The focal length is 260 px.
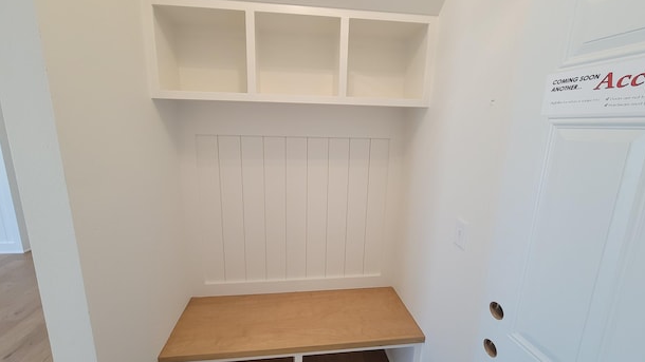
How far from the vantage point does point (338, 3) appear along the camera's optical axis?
1200 millimetres

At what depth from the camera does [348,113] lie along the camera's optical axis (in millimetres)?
1577

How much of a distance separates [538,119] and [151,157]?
4.62ft

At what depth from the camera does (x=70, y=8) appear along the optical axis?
2.32ft

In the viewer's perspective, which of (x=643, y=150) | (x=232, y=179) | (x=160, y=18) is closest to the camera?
(x=643, y=150)

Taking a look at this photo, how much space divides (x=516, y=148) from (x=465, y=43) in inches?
20.7

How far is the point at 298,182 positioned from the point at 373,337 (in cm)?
96

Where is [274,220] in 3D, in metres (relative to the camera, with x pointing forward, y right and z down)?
(1.66, -0.31, 0.25)

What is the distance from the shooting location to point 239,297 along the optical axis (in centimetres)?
170

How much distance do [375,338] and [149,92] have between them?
5.36ft

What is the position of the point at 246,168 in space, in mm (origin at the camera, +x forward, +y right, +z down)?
(1569, -459, -76)

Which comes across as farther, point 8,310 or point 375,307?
point 8,310

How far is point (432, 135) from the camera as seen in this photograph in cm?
129

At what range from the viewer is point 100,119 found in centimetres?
82

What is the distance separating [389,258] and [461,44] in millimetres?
1332

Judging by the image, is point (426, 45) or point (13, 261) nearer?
point (426, 45)

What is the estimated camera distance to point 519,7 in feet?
2.58

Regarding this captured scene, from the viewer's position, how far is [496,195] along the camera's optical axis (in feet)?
2.87

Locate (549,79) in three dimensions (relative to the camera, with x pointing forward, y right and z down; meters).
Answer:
(0.66, 0.57, -0.26)

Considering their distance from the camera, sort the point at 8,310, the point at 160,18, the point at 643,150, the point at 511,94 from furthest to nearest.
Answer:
the point at 8,310, the point at 160,18, the point at 511,94, the point at 643,150

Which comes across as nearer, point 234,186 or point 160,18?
point 160,18

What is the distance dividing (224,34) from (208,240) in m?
1.20

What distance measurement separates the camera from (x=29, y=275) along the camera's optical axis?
2603 millimetres
